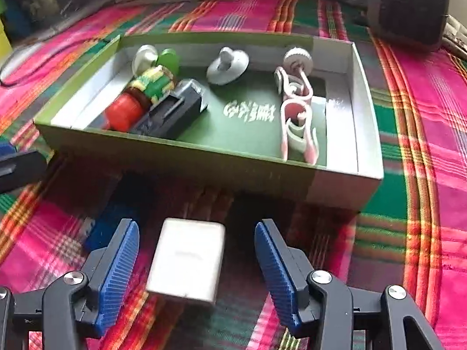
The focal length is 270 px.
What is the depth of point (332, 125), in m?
0.18
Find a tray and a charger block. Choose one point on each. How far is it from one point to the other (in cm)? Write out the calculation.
Tray: at (209, 162), depth ≈ 14.6 cm
Charger block: at (186, 265), depth ≈ 11.8 cm
Offset in the image plane ≈ 4.9 cm
Depth offset = 14.6 - 11.8 = 2.8 cm
Straight-line distance = sqrt(offset in the image plane^2 + depth offset^2) = sqrt(4.9^2 + 2.8^2) = 5.6 cm
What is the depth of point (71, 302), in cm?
6.5
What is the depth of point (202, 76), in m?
0.24
